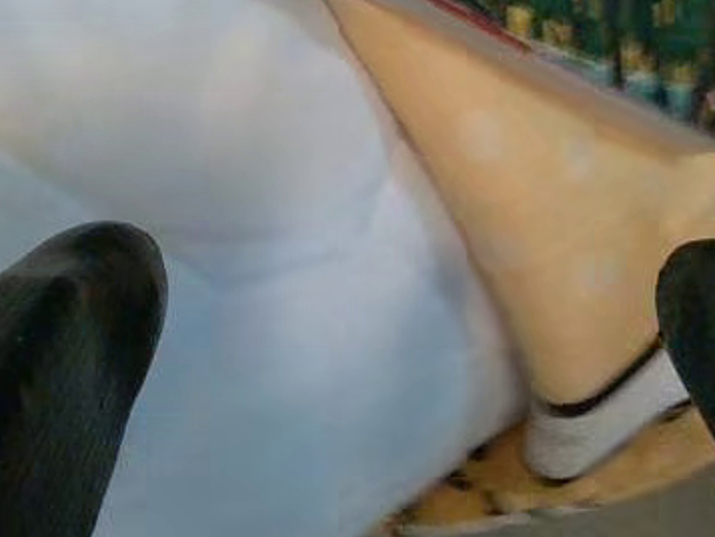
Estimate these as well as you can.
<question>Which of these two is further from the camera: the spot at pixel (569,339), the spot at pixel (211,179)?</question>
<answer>the spot at pixel (569,339)</answer>
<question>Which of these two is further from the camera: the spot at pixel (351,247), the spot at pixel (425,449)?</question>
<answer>the spot at pixel (425,449)</answer>
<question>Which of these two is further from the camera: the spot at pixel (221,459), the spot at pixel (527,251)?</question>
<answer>the spot at pixel (527,251)</answer>
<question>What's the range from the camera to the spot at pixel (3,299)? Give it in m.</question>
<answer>roughly 0.076 meters</answer>
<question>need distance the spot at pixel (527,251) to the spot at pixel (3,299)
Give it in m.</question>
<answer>roughly 0.130 meters</answer>
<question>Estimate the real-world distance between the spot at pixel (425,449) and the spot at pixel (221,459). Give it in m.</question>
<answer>roughly 0.054 meters</answer>
